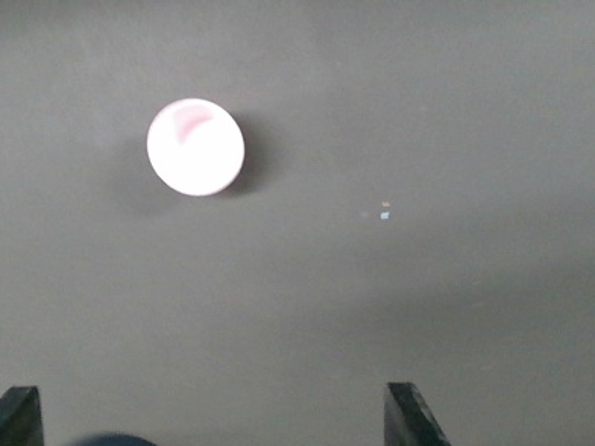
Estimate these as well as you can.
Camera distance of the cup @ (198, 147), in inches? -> 21.3 in
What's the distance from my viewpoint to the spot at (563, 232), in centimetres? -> 57.7 cm
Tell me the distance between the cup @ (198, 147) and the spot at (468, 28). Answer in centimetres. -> 27.0 cm
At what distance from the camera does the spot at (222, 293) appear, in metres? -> 0.574 m
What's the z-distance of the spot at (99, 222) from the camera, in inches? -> 22.0 in
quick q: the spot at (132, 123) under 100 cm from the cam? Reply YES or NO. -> YES
